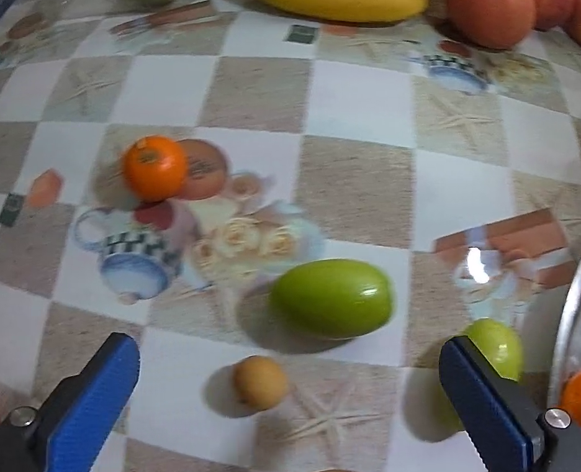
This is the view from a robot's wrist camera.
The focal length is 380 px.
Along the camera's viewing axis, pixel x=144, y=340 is 7.4 inches out.
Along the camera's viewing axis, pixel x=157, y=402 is 6.9 inches out.
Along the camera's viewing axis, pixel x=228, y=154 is 8.7 inches out.
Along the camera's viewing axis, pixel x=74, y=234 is 8.2 inches out.
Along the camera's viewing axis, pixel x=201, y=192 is 8.4 inches out.
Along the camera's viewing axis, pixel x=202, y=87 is 9.4 inches out.
